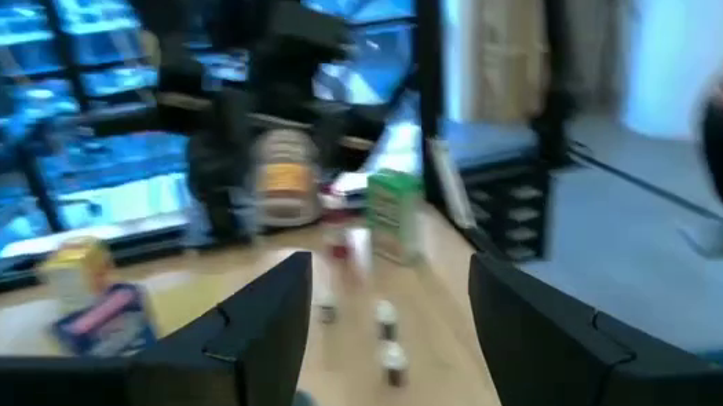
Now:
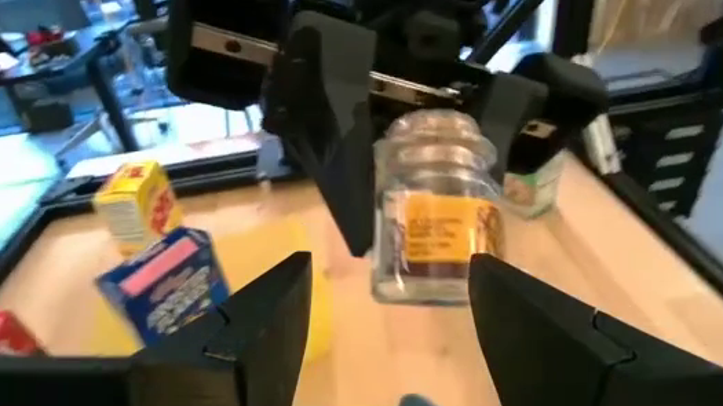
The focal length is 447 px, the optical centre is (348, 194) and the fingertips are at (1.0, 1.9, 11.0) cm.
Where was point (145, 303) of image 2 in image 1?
[91, 340]
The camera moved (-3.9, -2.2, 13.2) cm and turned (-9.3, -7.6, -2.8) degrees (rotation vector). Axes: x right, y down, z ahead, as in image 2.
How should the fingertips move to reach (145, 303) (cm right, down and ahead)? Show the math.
Same point in image 1: (91, 340)
Lens distortion: small
With the camera's turn undone = (91, 340) rotated by (9.3, 7.6, 2.8) degrees = (168, 247)
Shift in y = 247 − 303 = -56 px
Pixels from centre = 247 − 194 = 53 px
Depth = (focal length × move down − pixels from centre × move ahead) / shift = (447 × (-2.2) − 53 × 13.2) / (-56) = (-983.4 − 699.6) / (-56) = -1683 / (-56) = 30.1 cm
Right of the camera = (x − centre x) × depth / focal length = (145 − 348) × 30.1 / 447 = -13.7 cm
Down from the camera = (y − centre y) × depth / focal length = (303 − 194) × 30.1 / 447 = 7.3 cm
From the fingertips = (right, down, depth) − fingertips = (-13.7, 7.3, 30.1) − (1.0, 1.9, 11.0) = (-14.7, 5.4, 19.1) cm
Would the fingertips close on that exact spot? no
